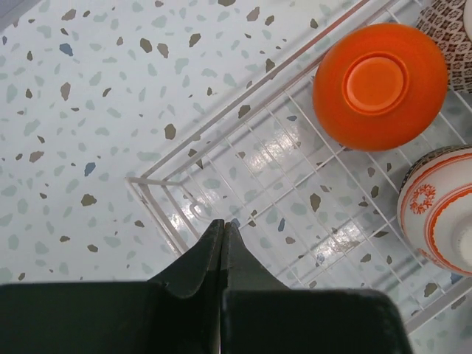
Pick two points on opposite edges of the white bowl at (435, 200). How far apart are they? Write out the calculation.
True span ≈ 9.9 cm
Opposite edges: (434, 150), (434, 262)
Span in pixels = 262 − 150 = 112 px
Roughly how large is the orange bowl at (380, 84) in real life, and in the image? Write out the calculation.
True span ≈ 10.3 cm
Opposite edges: (380, 24), (380, 150)
Span in pixels = 150 − 24 = 126 px
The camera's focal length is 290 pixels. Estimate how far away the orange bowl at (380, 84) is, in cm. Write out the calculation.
Depth = focal length × true span / span in pixels = 290 × 10.3 / 126 = 23.7 cm
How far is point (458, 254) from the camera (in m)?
0.213
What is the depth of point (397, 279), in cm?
31.7
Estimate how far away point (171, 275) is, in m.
0.081
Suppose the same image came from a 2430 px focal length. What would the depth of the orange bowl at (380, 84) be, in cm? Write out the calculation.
Depth = focal length × true span / span in pixels = 2430 × 10.3 / 126 = 198.6 cm
